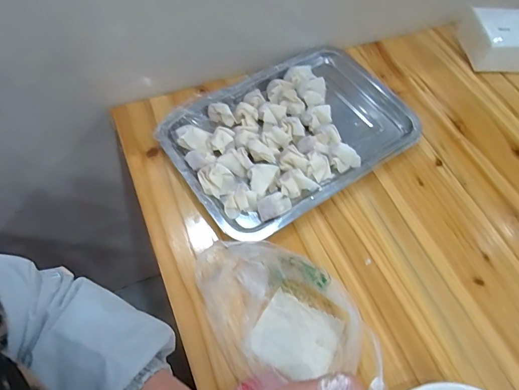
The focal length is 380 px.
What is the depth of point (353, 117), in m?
0.481
